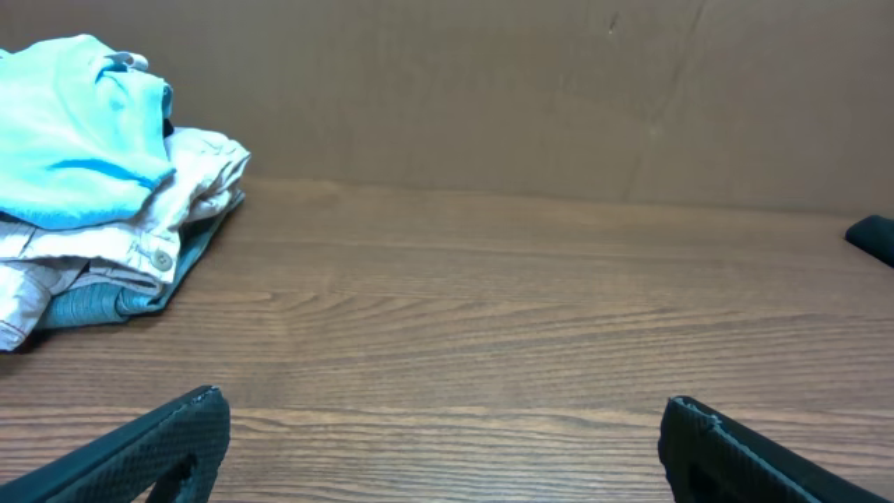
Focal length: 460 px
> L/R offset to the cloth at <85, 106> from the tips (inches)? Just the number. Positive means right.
-10.2
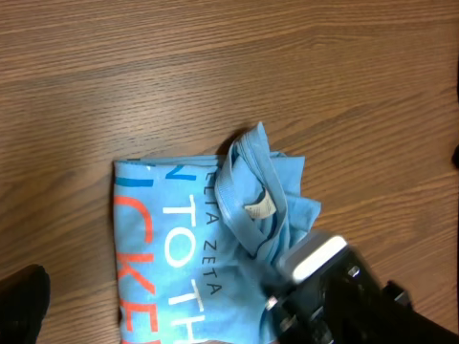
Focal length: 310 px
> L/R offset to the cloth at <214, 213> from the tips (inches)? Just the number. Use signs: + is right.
1.0
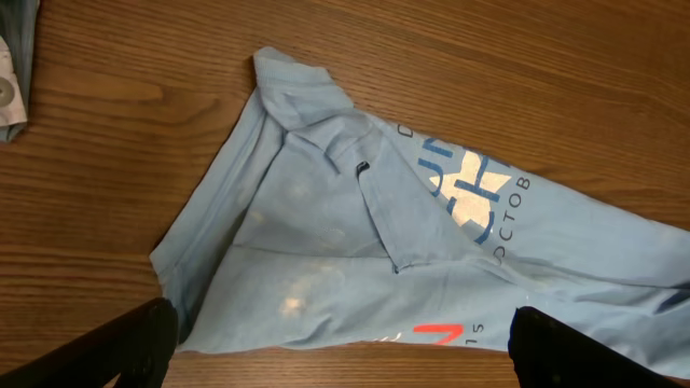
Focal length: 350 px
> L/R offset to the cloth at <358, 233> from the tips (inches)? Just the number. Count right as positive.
0.4
